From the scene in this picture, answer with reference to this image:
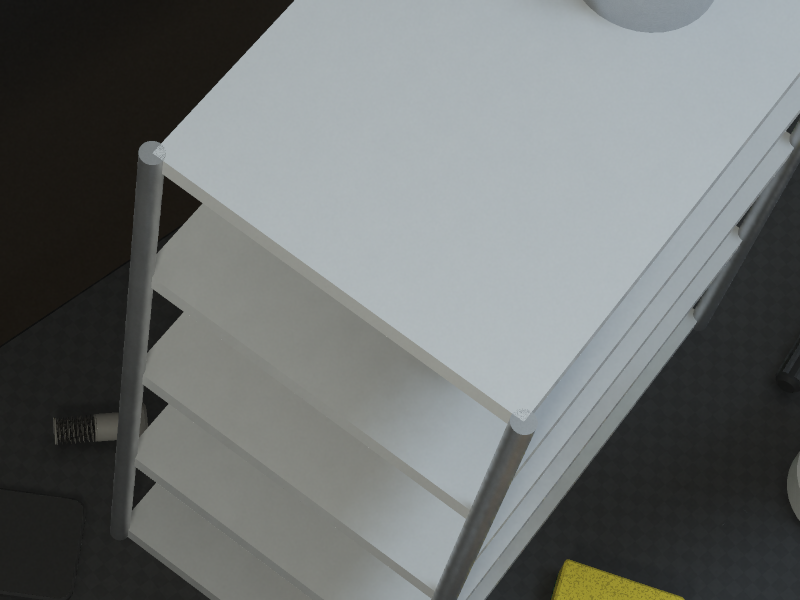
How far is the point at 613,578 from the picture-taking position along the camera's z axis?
176.1 cm

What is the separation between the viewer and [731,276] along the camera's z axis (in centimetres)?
180.4

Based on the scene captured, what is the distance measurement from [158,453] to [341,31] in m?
0.416

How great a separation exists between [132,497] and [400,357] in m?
0.371

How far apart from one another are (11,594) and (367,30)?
1.924 feet

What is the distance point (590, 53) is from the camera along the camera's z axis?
132.9 cm

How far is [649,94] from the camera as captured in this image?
1323mm

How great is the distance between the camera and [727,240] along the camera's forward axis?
1754 mm

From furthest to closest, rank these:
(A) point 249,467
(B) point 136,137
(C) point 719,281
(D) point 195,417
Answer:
(B) point 136,137 > (C) point 719,281 > (A) point 249,467 > (D) point 195,417

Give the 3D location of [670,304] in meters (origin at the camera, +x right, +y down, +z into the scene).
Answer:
(0.168, 0.003, 1.575)

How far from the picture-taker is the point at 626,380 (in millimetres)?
1698

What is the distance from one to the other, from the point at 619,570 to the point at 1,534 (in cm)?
43.5

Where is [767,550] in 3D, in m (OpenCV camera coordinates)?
(0.264, 0.180, 1.819)

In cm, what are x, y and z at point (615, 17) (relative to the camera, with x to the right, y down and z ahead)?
(11.4, -14.9, 133.3)

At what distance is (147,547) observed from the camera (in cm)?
175.1

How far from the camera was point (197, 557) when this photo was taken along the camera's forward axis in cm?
174.6

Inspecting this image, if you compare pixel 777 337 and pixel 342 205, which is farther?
pixel 777 337

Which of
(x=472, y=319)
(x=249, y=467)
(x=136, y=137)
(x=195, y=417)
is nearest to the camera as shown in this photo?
(x=472, y=319)

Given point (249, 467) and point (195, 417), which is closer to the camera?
point (195, 417)

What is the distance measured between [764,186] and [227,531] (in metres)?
0.410

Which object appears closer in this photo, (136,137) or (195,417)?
(195,417)

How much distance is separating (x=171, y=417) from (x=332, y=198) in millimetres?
409

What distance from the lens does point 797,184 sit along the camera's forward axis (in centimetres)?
195.3
